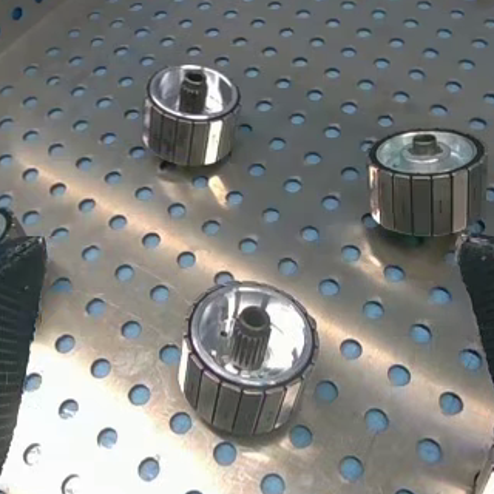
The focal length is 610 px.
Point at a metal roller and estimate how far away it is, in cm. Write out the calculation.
Location: (249, 340)
Edge pixels: (221, 428), (269, 286)
Apparent size = sqrt((269 - 221)^2 + (428 - 286)^2) = 150 px
True size: about 4.3 cm
Distance = focal length * true size / apparent size = 610 * 4.3 / 150 = 17.5 cm
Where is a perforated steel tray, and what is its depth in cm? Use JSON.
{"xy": [360, 20], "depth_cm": 31.1}
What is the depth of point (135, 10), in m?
0.343
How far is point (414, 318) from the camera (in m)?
0.202
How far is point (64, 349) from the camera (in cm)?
20.9
